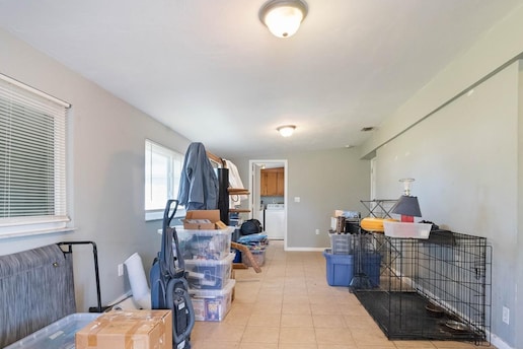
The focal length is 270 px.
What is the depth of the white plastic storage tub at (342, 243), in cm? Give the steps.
Opposite edges: (329, 243), (352, 243)
Real size: about 30.7 cm
Size in pixels = 352 - 329 = 23 px
Depth = focal length * real size / size in pixels = 270 * 30.7 / 23 = 360.4 cm
